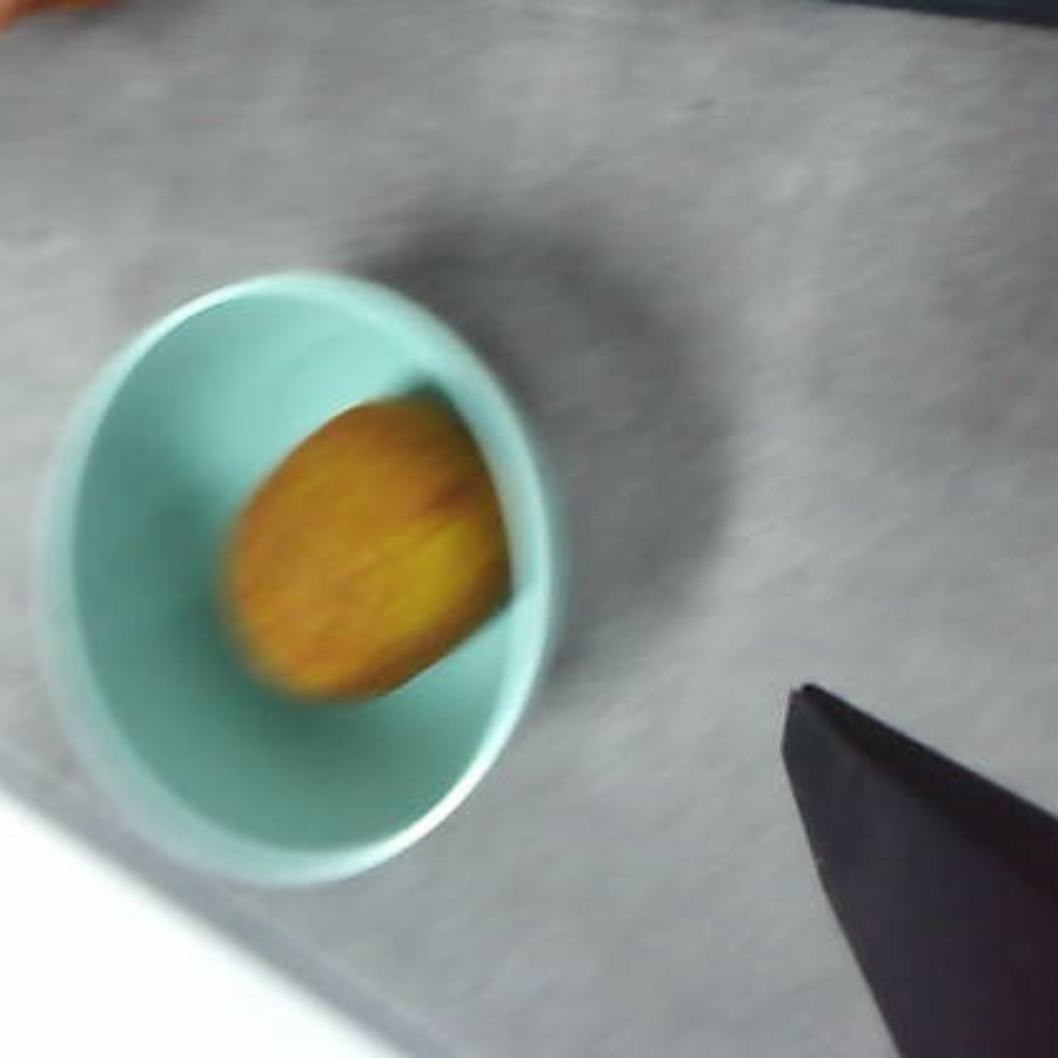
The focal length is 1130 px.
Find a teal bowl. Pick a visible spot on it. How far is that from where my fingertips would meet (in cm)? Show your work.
Where the fingertips would meet: pixel (378, 724), depth ≈ 12.3 cm
Teal bowl: pixel (267, 788), depth ≈ 25.3 cm
Ahead = object depth − fingertip depth = 25.3 − 12.3 = 13.0 cm
Right of the fingertips ≈ -2.4 cm
Down from the fingertips ≈ 4.5 cm
Straight-line distance = √(ahead² + right² + down²) = √(13.0² + (-2.4)² + 4.5²) = 14.0 cm
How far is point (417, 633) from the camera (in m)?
0.233
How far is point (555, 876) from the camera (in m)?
0.260
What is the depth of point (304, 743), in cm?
26.6
